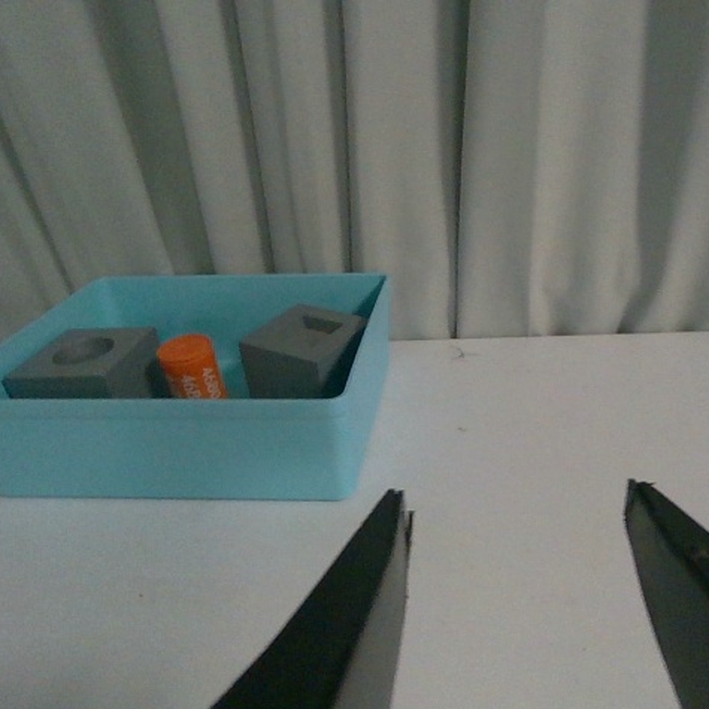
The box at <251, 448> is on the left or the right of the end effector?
left
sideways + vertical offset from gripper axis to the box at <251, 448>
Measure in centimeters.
15 cm left; 21 cm down
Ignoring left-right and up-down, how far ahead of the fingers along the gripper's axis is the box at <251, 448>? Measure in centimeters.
27 cm
